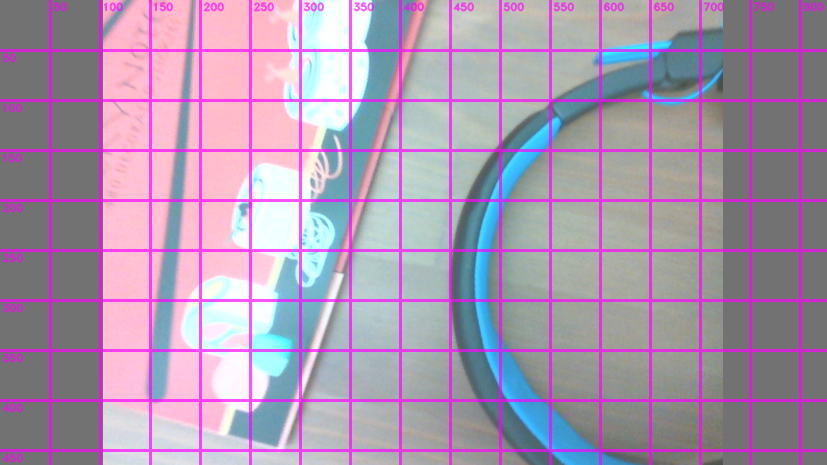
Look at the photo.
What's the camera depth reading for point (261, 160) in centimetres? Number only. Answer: 21.6
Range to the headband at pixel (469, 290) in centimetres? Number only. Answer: 18.9
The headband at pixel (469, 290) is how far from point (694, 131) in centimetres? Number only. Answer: 10.1
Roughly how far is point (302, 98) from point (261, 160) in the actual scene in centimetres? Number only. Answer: 2.4
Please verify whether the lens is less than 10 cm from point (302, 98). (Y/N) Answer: N
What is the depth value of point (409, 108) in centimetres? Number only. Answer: 22.6
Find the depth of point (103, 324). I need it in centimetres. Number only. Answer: 21.2
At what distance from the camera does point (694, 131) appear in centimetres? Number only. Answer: 22.5
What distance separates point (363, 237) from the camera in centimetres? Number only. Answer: 22.0
